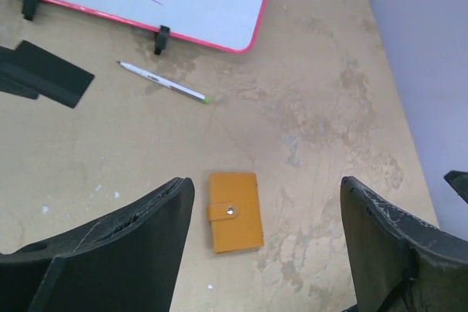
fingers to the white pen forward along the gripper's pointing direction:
28.4 cm.
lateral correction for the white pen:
Left 19.8 cm.
